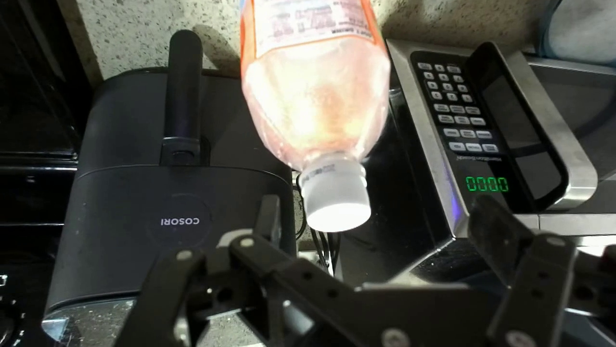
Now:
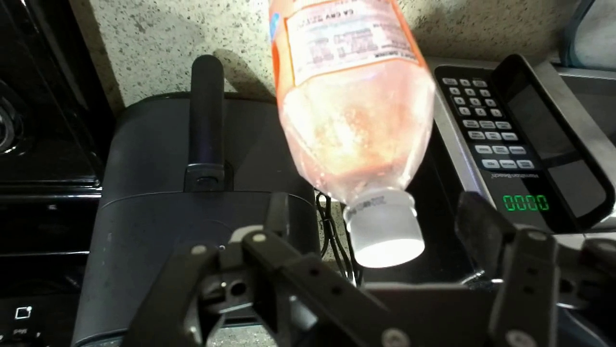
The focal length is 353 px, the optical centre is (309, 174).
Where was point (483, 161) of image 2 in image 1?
[450, 143]
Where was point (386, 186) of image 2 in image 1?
[339, 156]
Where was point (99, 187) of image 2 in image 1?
[76, 160]
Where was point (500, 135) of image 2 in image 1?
[469, 119]
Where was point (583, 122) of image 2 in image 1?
[545, 109]
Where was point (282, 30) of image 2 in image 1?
[249, 4]
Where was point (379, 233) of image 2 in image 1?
[329, 198]
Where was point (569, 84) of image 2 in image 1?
[537, 73]
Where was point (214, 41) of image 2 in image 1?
[194, 17]
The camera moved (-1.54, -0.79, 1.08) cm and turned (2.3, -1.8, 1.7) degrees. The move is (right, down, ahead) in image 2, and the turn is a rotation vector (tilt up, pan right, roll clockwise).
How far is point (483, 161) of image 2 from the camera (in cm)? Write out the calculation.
Match in image 1: (450, 143)
Lens distortion: small
Without the rotation = (450, 143) rotated by (-2.3, 1.8, -1.7) degrees = (462, 153)
Parallax in x = 462 - 483 = -21 px
Pixels from centre = 462 - 309 = 153 px
Depth = (focal length * move right - pixels from centre * move ahead) / parallax = (353 * (-1.54) - 153 * 1.08) / (-21) = (-543.62 - 165.24) / (-21) = -708.86 / (-21) = 33.8 cm
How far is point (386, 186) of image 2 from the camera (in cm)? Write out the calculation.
Match in image 1: (339, 156)
Lens distortion: small
Without the rotation = (339, 156) rotated by (-2.3, 1.8, -1.7) degrees = (350, 169)
Parallax in x = 350 - 386 = -36 px
Pixels from centre = 350 - 309 = 41 px
Depth = (focal length * move right - pixels from centre * move ahead) / parallax = (353 * (-1.54) - 41 * 1.08) / (-36) = (-543.62 - 44.28) / (-36) = -587.9 / (-36) = 16.3 cm
